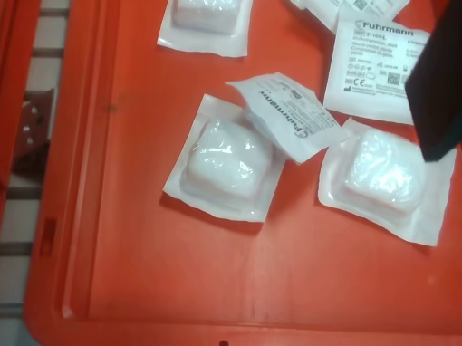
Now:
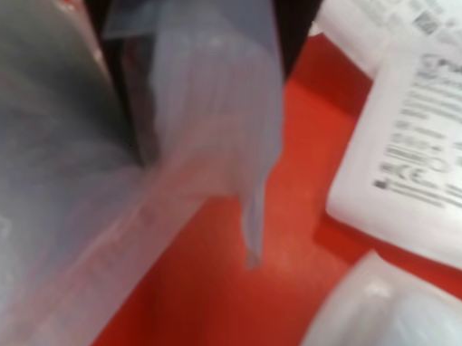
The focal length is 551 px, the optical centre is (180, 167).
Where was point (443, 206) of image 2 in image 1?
[376, 94]
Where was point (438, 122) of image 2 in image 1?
[370, 56]
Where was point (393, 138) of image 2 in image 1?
[349, 66]
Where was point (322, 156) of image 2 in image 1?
[314, 77]
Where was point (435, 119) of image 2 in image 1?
[366, 54]
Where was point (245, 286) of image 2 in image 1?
hidden
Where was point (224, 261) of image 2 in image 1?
hidden
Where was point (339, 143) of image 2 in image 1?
[321, 69]
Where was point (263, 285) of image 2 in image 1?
hidden
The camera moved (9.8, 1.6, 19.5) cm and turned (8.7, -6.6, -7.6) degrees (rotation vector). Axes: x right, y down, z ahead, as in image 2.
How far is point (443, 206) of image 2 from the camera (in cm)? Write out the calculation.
In image 1: (376, 94)
Lens distortion: small
With the camera's turn undone = (376, 94) rotated by (-8.7, 6.6, 7.6) degrees = (452, 208)
Parallax in x = 452 - 443 = 9 px, too small to triangulate
Depth by eye ≈ 17.2 cm
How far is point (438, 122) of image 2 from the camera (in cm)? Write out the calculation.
In image 1: (370, 56)
Lens distortion: small
With the camera's turn undone = (370, 56) rotated by (-8.7, 6.6, 7.6) degrees = (449, 169)
Parallax in y = 169 - 122 = 47 px
Pixels from centre = 169 - 167 = 2 px
Depth = (focal length · move down - pixels from centre · move ahead) / parallax = (551 · 1.6 - 2 · 19.5) / 47 = (881.6 - 39) / 47 = 842.6 / 47 = 17.9 cm
